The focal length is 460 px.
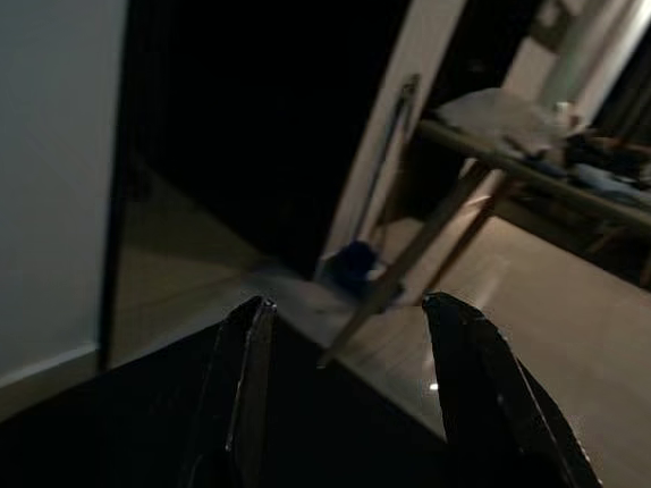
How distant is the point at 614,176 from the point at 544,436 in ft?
3.573

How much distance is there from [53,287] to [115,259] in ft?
0.400

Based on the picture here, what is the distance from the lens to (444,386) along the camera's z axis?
0.313ft

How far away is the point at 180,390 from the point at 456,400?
0.167 ft

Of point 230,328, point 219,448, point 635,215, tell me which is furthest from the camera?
point 635,215

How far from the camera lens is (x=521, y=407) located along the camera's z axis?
0.235 feet

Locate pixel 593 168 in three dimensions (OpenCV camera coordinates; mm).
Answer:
(543, -152, 943)

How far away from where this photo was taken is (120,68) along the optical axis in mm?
737

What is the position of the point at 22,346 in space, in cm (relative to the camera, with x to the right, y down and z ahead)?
(-57.6, 19.5, 86.6)

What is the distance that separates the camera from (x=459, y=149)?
0.982m

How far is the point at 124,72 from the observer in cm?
74.7

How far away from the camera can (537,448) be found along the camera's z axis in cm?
6.6

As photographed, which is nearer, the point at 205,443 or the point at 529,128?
the point at 205,443

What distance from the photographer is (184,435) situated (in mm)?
69

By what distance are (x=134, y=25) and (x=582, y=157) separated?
920 millimetres

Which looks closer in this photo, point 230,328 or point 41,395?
point 230,328

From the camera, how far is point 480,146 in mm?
970

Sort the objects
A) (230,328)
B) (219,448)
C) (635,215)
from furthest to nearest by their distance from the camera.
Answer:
(635,215) → (230,328) → (219,448)

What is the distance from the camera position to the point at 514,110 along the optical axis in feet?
3.409

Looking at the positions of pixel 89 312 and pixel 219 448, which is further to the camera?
pixel 89 312

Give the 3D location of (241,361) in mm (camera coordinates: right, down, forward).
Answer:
(-15, 20, 80)

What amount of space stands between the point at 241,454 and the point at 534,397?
0.047 meters

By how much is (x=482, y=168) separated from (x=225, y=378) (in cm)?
103.0
